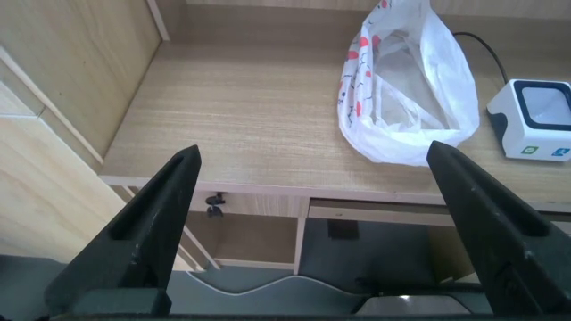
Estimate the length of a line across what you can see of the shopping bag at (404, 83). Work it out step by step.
Actual span ≈ 20.6 cm
Edges: (340, 83), (475, 83)
Span in the image = 475 - 340 = 135 px
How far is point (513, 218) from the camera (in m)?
0.086
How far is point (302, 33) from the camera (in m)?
0.620
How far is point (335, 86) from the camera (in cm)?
53.4
